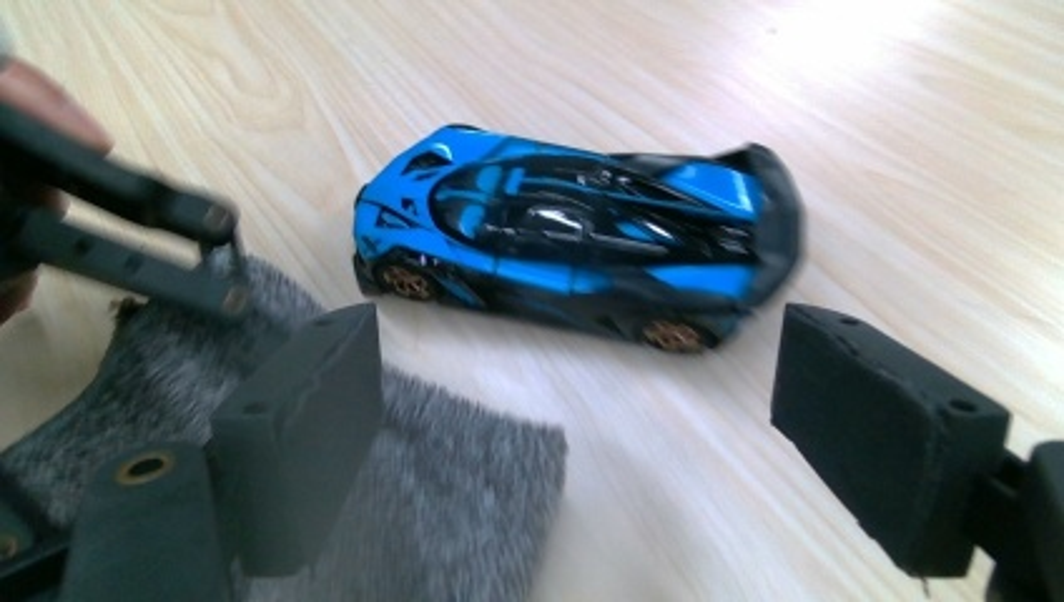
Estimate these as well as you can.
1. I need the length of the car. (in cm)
14.2 centimetres end to end.
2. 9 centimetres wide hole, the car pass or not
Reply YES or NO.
YES
